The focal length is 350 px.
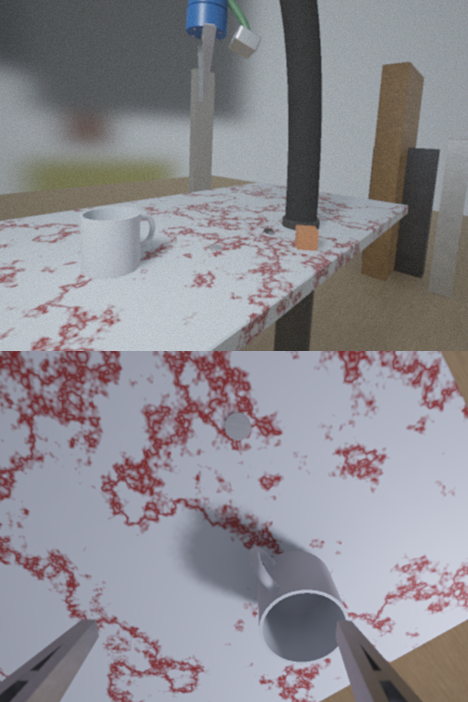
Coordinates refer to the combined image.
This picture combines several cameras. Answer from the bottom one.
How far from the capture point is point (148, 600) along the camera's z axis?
16.20 inches

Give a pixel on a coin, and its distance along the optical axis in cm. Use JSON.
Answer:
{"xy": [237, 427], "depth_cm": 33.8}

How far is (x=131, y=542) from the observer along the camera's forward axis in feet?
1.269

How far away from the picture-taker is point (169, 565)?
0.394 metres

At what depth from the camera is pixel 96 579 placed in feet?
1.327

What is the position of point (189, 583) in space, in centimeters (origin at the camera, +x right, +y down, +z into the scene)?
(-5.0, 6.5, 40.1)

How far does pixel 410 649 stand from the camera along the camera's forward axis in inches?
16.52

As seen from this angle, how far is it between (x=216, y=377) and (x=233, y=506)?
0.120 meters

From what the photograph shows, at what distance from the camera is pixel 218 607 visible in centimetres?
41.0

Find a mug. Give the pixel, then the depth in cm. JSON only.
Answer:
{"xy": [298, 614], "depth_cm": 40.3}

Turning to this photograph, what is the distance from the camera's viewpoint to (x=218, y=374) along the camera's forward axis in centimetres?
32.6

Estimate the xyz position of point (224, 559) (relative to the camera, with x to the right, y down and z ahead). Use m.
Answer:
(-0.010, 0.037, 0.388)

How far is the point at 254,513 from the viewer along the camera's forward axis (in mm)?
369
